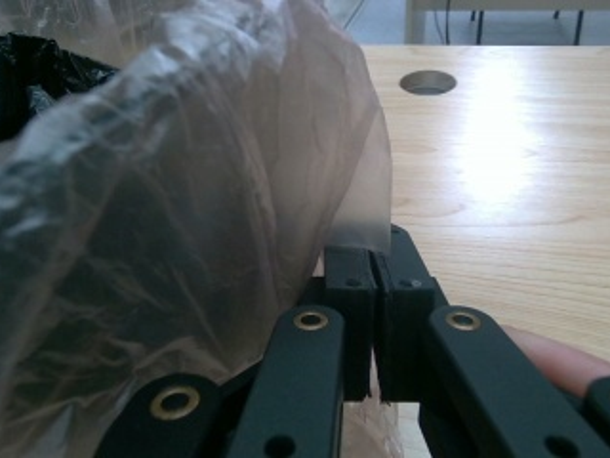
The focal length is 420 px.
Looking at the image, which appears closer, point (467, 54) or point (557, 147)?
point (557, 147)

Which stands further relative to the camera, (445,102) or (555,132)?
(445,102)

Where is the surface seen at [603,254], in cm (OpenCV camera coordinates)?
(15.7, 1.4, 20.8)

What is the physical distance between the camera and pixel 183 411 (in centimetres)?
5.5

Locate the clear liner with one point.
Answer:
(365, 224)

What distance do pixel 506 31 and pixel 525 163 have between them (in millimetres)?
2055

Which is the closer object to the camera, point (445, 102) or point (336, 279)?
point (336, 279)

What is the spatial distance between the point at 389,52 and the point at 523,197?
0.245 meters

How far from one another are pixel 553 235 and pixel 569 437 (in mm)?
208

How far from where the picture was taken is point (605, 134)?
28.0 centimetres

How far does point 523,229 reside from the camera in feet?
0.747

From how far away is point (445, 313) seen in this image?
0.232 feet

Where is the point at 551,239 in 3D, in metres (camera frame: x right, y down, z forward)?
(0.136, 0.006, 0.221)

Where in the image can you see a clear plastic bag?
(162,191)

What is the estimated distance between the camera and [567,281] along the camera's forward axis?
0.657 ft

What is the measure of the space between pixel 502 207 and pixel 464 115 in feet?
0.361

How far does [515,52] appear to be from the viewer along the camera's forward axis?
0.388 meters

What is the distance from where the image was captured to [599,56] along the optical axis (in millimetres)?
363

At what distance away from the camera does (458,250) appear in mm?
224
